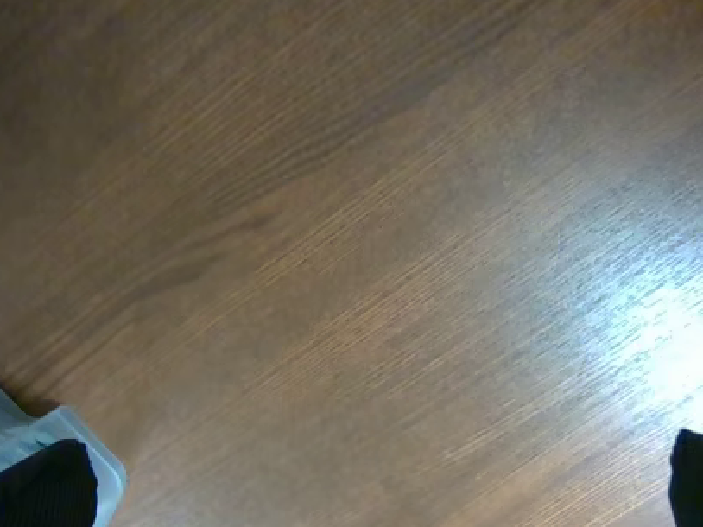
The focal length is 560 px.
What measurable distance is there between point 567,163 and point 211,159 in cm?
19.8

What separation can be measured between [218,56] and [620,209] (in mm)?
239

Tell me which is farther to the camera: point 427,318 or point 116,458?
point 116,458

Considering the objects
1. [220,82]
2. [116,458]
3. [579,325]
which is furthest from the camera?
[116,458]

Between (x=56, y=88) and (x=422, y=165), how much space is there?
206mm

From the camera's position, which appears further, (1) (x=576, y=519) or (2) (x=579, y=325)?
(1) (x=576, y=519)

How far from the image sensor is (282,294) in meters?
0.330

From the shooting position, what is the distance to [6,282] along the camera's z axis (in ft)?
1.092

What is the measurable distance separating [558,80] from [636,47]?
0.144 feet

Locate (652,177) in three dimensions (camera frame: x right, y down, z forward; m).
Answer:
(0.169, -0.048, 0.310)

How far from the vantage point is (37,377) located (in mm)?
345

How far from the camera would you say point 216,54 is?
302mm

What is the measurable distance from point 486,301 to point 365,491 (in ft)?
0.474

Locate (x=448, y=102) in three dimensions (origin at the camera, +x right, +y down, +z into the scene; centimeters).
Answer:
(5.3, -8.7, 30.4)

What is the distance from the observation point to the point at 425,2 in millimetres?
294

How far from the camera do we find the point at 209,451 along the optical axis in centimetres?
35.3

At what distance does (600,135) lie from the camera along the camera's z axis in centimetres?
30.6

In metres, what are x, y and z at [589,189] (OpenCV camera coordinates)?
(0.134, -0.042, 0.312)

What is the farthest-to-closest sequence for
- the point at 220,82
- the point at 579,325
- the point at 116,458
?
the point at 116,458
the point at 579,325
the point at 220,82

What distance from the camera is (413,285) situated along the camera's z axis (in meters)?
0.327

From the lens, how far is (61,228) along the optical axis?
325mm

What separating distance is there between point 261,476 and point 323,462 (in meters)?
0.041

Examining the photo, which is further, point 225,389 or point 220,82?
point 225,389
